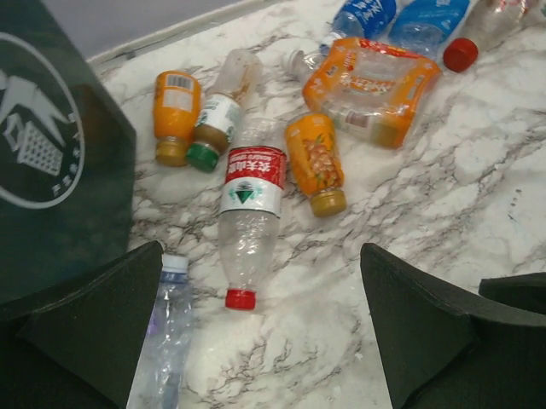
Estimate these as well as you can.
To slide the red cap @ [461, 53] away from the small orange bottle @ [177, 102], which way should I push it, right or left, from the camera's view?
right
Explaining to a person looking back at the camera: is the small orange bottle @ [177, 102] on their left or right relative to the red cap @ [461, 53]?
right
